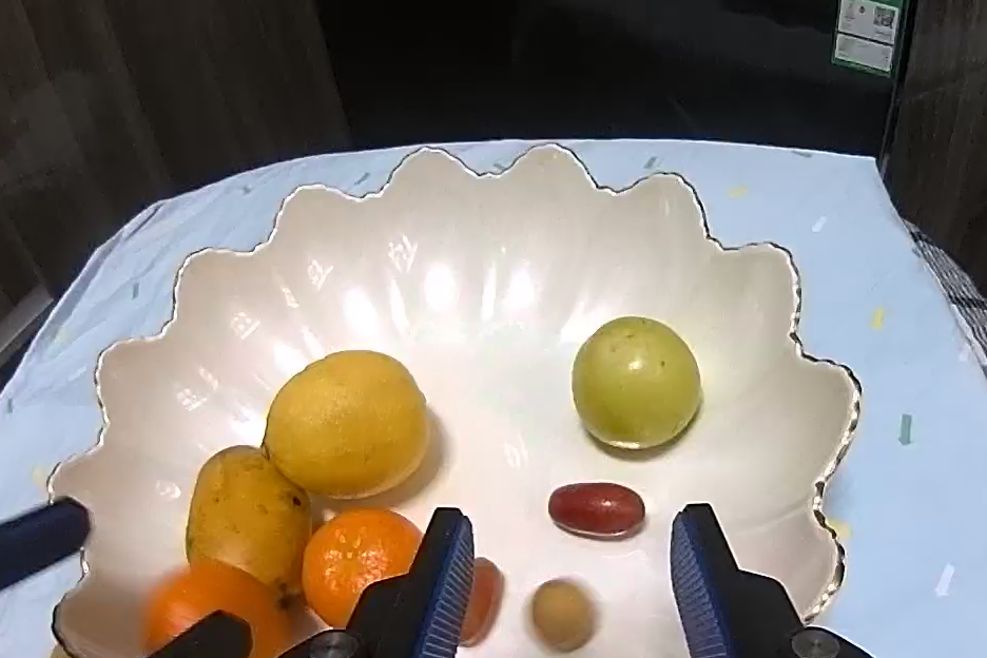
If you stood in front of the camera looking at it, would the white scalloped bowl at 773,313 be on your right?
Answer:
no
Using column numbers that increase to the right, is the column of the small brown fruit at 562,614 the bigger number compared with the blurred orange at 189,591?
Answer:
yes
